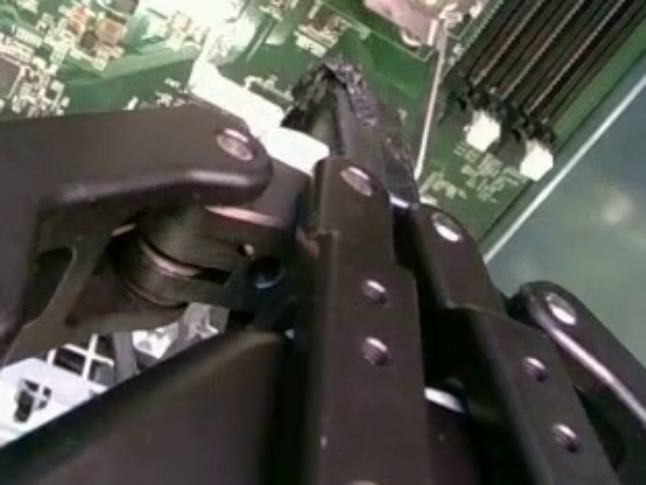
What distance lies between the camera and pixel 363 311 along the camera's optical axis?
0.305ft

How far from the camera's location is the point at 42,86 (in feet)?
0.791

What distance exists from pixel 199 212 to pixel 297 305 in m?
0.021

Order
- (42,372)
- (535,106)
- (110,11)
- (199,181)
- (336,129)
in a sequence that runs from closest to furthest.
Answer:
(199,181)
(336,129)
(42,372)
(110,11)
(535,106)

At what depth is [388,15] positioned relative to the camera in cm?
21.8

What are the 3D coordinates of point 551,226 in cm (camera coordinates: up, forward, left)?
(0.5, 25.7, -7.0)

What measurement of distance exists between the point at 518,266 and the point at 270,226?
0.163 metres

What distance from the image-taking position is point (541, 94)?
248 millimetres

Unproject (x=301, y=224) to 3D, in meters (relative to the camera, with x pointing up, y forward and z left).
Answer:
(0.003, 0.115, 0.003)

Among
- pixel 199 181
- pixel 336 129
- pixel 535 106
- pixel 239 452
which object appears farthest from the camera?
pixel 535 106

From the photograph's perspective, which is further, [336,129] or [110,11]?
[110,11]

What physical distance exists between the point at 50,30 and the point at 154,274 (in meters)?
0.147

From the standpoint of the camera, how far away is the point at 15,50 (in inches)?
9.21

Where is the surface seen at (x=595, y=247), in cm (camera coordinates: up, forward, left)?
(-0.1, 23.6, -7.7)

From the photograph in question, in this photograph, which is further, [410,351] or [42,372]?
[42,372]

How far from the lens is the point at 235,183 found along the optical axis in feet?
0.364

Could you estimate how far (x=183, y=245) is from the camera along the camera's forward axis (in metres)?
0.112

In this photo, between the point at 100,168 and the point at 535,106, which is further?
the point at 535,106

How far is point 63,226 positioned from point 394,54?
0.168 meters

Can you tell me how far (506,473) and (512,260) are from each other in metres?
0.187

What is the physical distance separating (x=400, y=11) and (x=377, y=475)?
170 mm

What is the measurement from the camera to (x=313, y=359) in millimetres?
82

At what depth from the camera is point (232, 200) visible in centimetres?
11.3
